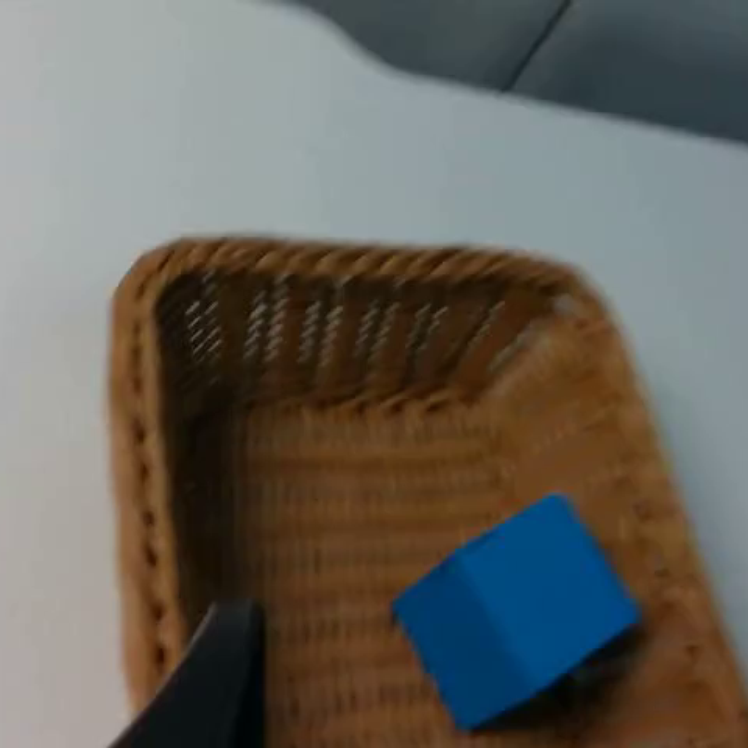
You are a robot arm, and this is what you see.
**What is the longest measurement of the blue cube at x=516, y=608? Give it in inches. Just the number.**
2.9

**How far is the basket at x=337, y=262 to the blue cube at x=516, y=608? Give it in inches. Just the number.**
5.3

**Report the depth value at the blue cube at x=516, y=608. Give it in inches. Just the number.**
12.1

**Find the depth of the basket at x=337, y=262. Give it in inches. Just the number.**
13.5

